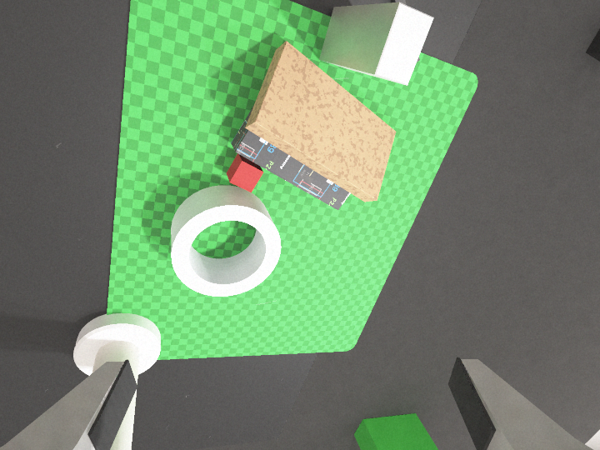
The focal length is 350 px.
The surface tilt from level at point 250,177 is 0°.
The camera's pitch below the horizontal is 55°.
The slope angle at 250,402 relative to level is 0°.
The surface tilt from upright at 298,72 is 57°.
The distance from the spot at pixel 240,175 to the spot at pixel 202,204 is 0.05m.
